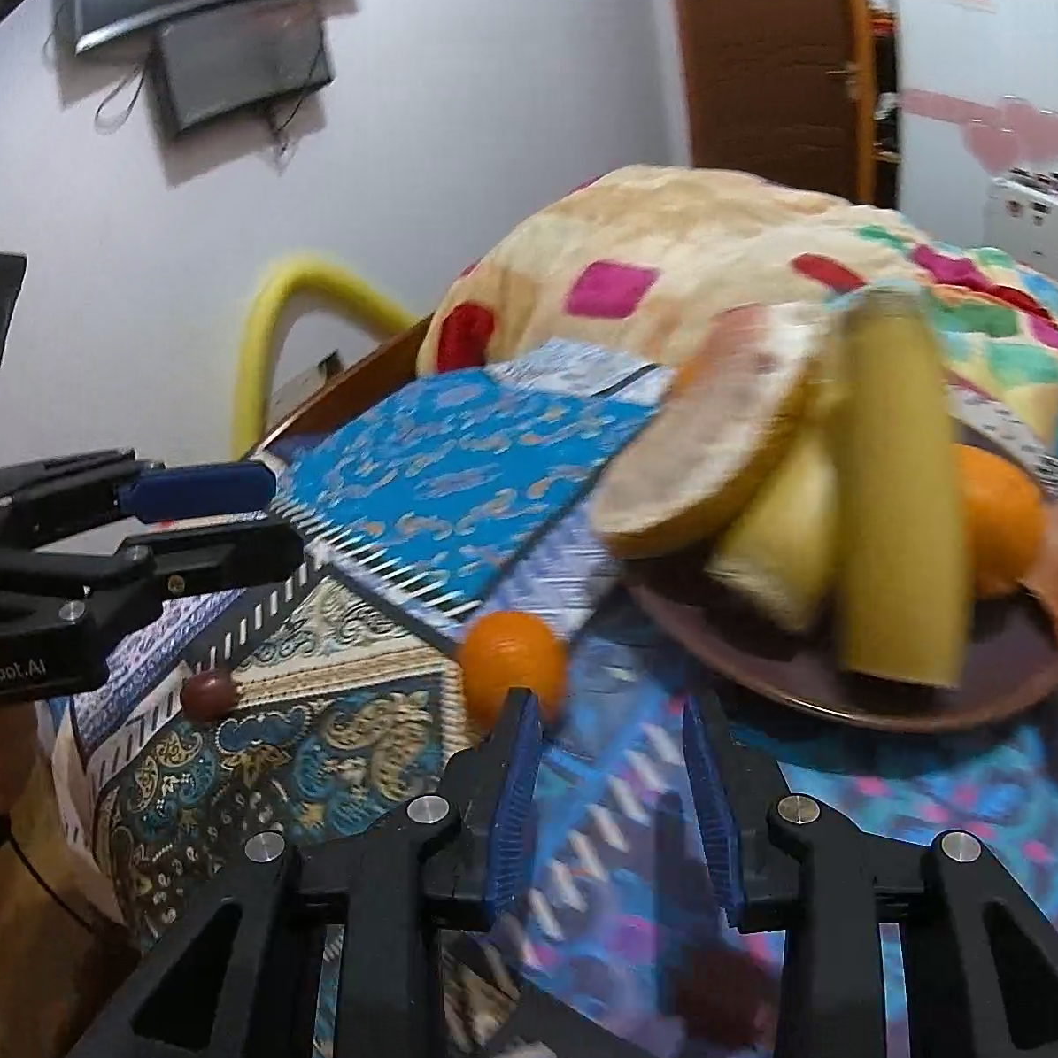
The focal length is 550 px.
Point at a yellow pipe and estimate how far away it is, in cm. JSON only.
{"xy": [349, 293], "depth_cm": 109.3}
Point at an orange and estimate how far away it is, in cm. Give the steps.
Pixel: (512, 649)
Endpoints: (461, 674), (566, 662)
Span in pixels = sqrt((566 - 461)**2 + (674 - 662)**2) = 106 px
Actual span ~ 3.0 cm
Distance = focal length * actual span / span in pixels = 550 * 3.0 / 106 = 15.6 cm
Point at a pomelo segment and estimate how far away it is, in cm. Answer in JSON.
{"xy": [722, 433], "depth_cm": 15.8}
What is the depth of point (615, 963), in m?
0.11
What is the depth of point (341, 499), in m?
0.27
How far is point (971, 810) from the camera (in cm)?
12.5
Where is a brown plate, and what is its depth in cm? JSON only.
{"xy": [1013, 668], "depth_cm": 13.6}
